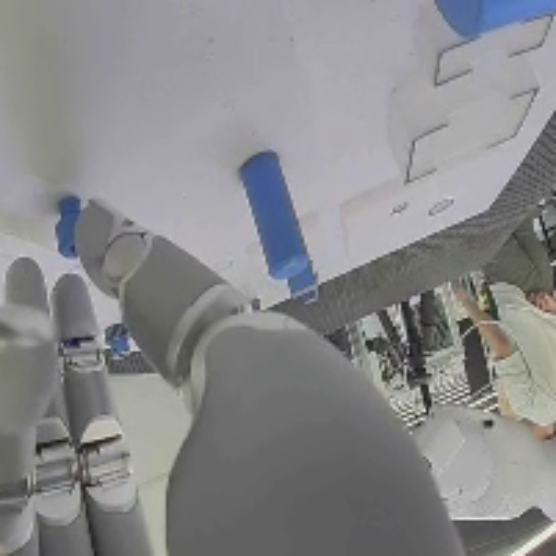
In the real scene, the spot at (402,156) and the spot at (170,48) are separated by 0.123 metres, point to point.
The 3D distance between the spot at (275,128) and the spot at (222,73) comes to 0.039 metres.
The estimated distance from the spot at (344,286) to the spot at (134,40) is 0.401 metres.
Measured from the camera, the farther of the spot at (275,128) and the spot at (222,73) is the spot at (275,128).
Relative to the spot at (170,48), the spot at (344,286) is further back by 0.370 metres.
